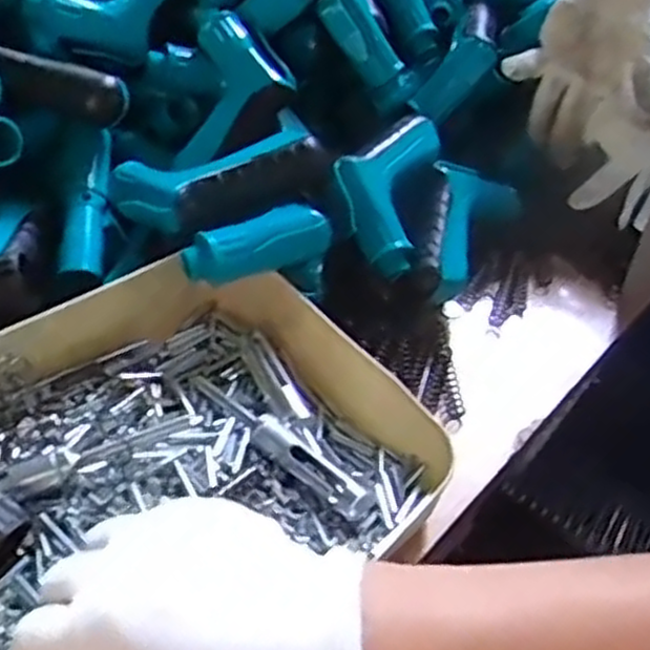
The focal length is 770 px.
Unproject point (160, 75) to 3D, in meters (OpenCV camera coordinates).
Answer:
(-0.116, -0.178, 0.552)

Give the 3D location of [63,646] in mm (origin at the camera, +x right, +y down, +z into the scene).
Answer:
(-85, 106, 272)

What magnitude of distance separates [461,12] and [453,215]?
0.196 m

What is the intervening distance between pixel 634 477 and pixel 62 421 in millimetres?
608

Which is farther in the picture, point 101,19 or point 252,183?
point 101,19

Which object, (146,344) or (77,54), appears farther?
(77,54)

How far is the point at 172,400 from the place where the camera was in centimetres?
45.2

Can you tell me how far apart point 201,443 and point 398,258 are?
0.576ft

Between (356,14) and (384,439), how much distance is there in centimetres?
30.2

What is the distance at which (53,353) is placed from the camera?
1.543ft

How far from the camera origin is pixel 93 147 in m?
0.535

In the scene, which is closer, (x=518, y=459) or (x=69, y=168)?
(x=518, y=459)

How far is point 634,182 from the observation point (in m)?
0.555

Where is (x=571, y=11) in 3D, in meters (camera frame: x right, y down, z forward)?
(0.184, -0.235, 0.549)

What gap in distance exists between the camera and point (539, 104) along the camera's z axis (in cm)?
58.5

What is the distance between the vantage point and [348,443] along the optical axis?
17.49 inches

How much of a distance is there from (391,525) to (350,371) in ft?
0.319

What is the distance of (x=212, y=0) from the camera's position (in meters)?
0.565

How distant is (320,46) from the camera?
1.996 feet

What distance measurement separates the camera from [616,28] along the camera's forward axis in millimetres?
556

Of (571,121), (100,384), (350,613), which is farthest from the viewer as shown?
(571,121)

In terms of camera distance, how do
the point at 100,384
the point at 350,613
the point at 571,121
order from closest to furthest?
the point at 350,613, the point at 100,384, the point at 571,121

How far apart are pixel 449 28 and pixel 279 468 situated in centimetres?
39.2
